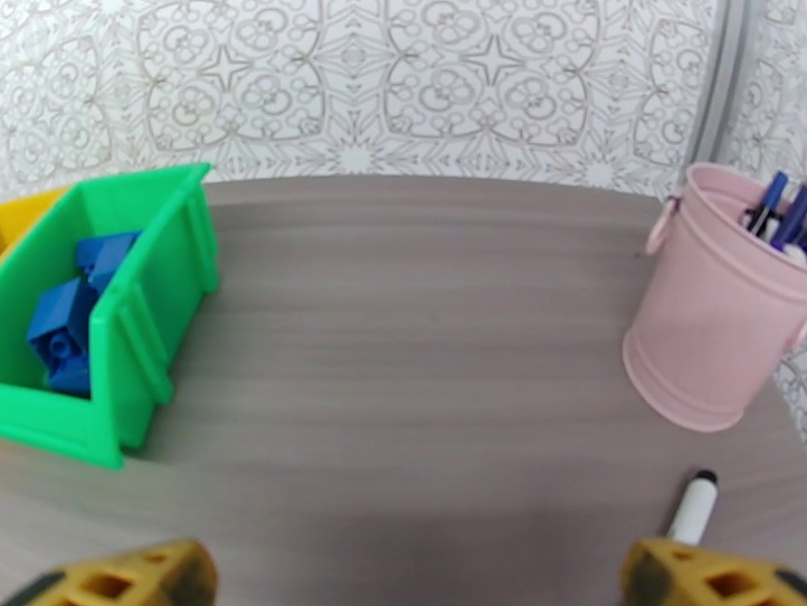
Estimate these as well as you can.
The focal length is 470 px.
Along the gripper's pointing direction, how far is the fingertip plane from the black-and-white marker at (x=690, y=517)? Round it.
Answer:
6 centimeters
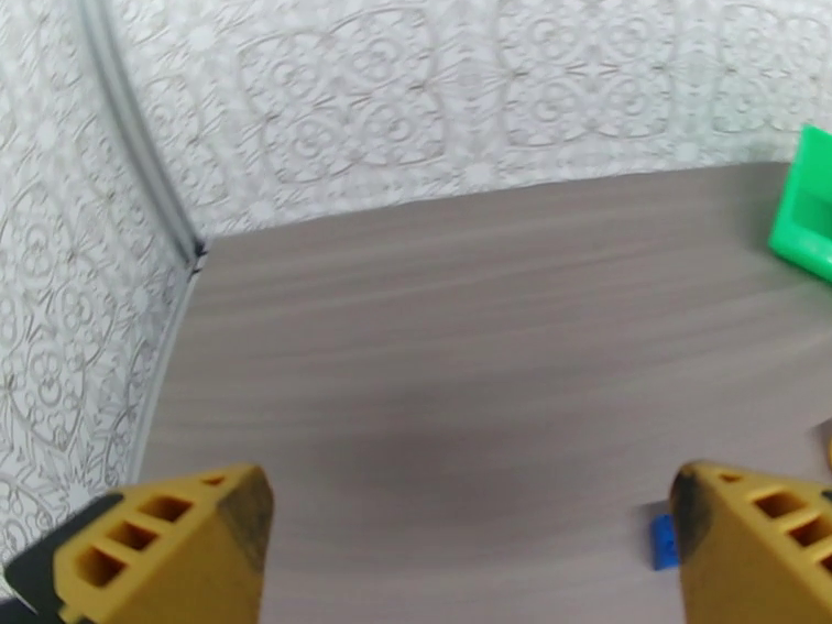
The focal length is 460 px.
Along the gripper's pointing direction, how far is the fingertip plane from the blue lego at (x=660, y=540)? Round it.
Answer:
5 centimeters
